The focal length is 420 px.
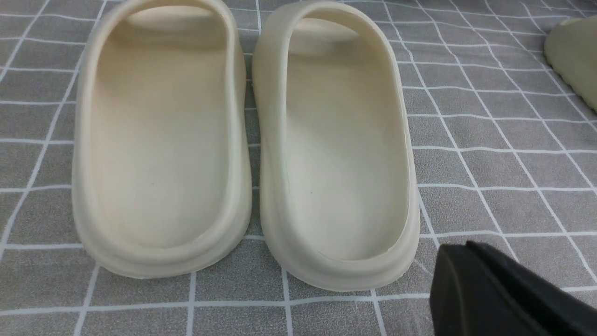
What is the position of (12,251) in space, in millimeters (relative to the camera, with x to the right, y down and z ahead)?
(-149, 40, 219)

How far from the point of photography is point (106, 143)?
249 mm

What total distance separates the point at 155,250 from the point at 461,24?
0.423 metres

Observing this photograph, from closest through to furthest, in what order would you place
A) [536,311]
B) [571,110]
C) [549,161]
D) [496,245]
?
[536,311]
[496,245]
[549,161]
[571,110]

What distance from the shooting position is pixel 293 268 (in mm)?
216

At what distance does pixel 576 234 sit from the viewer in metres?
0.280

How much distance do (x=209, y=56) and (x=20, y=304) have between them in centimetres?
20.4

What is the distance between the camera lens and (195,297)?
0.214 metres

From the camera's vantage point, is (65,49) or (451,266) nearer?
(451,266)

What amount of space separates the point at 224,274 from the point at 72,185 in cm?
9.1

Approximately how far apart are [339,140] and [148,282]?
14.6cm

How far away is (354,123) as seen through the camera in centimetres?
29.6

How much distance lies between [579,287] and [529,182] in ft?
0.275

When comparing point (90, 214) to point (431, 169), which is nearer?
point (90, 214)

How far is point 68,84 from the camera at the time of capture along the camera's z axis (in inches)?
12.13

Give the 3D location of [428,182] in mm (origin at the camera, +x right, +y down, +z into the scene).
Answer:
(89, 6, 292)

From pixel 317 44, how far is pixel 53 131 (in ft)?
0.661

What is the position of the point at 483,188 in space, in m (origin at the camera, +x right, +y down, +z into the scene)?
(0.128, 0.011, 0.297)

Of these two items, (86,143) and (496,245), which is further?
(496,245)

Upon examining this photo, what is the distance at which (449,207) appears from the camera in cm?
28.0

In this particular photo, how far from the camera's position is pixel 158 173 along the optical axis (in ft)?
0.815

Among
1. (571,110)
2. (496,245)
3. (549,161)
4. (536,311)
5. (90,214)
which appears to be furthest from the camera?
(571,110)

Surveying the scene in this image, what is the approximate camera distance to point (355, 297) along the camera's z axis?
22.5 centimetres
